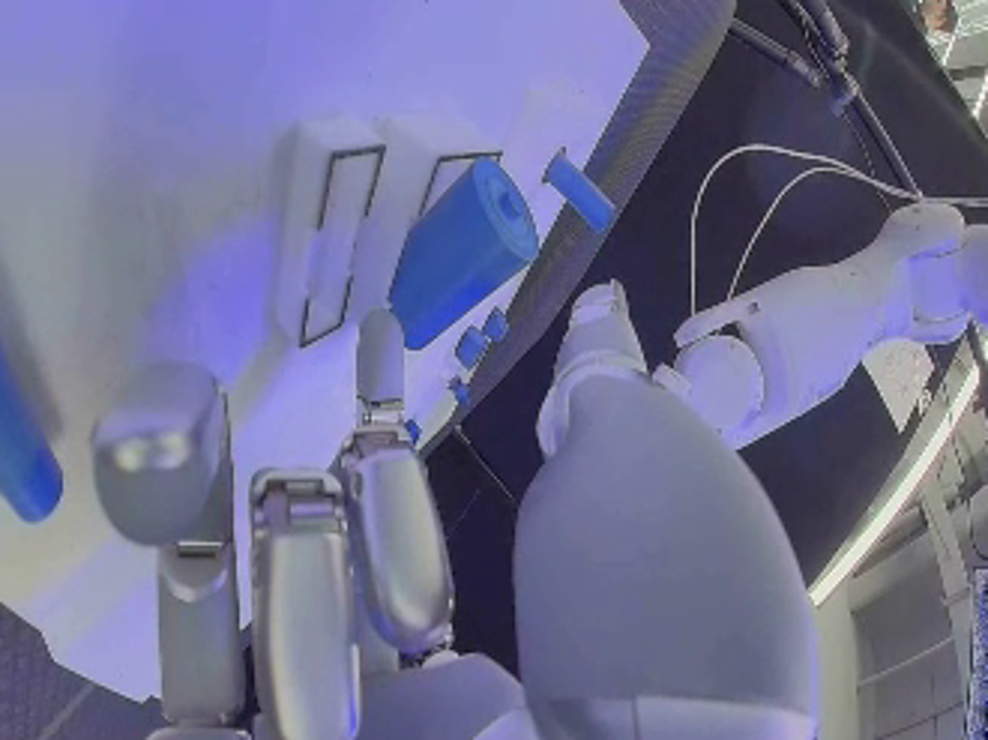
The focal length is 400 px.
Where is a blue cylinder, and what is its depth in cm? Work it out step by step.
Position in the image: (465, 247)
Edge pixels: (391, 300), (523, 196)
Span in pixels = sqrt((523 - 391)^2 + (300 - 196)^2) = 168 px
Actual span ≈ 5.1 cm
Distance = focal length * actual span / span in pixels = 400 * 5.1 / 168 = 12.1 cm
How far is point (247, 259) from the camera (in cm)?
9.5
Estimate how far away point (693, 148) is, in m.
0.577
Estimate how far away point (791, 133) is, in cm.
47.1
